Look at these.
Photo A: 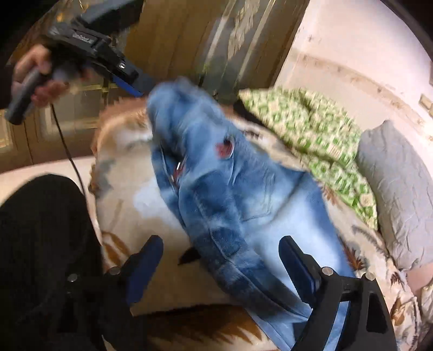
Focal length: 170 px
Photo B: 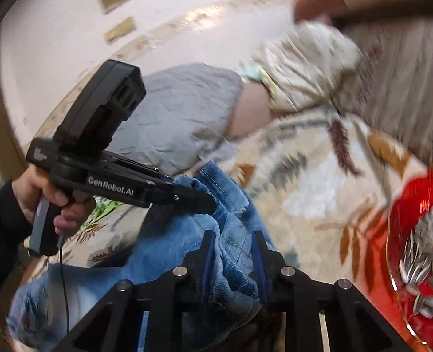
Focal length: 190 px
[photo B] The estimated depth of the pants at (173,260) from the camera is 6 inches.
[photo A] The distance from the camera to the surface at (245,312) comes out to 5 inches.
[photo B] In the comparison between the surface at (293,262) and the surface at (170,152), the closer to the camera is the surface at (293,262).
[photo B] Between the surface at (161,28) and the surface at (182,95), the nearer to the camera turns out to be the surface at (182,95).
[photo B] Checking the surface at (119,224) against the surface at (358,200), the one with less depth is the surface at (358,200).
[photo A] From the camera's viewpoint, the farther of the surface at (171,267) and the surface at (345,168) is the surface at (345,168).
